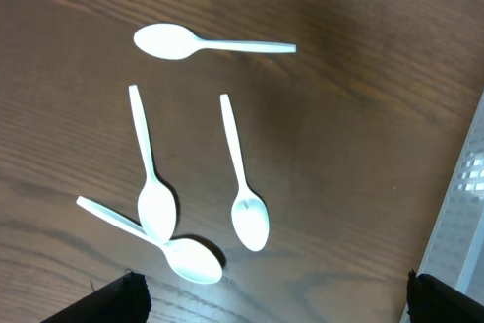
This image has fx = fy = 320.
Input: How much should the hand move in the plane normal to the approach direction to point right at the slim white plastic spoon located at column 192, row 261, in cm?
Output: left by 8.5 centimeters; down by 15.0 centimeters
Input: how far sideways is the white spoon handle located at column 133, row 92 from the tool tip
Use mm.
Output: left by 151 millimeters
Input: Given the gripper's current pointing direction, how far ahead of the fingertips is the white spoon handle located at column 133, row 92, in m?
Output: about 0.272 meters
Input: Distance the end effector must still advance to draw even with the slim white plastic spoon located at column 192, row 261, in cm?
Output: about 18.5 centimeters
